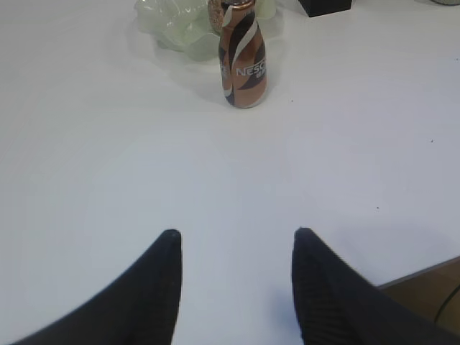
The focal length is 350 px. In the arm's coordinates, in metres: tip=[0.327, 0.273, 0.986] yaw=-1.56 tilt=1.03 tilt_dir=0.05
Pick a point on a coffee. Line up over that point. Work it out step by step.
Coffee: at (244, 60)
Going straight down, the gripper lands: below the image
Gap right in the image ≈ 0.003 m
Gap up in the image ≈ 0.295 m
Image right, in the arm's axes = (cos(yaw), sin(yaw)) = (cos(-1.56), sin(-1.56)) = (0.011, -1.000)
Image up, in the arm's axes = (-sin(yaw), cos(yaw)) = (1.000, 0.011)
Move = gap right * image right + gap up * image up = 0.003 * (0.011, -1.000) + 0.295 * (1.000, 0.011) = (0.295, 0.000) m
Goal = tip + move = (0.327, 0.273) + (0.295, 0.000) = (0.622, 0.273) m
Distance to move = sqrt(0.295^2 + 0.000^2) = 0.295 m
Lined up to begin with (within 0.02 m)? 0.295 >= 0.02, so no
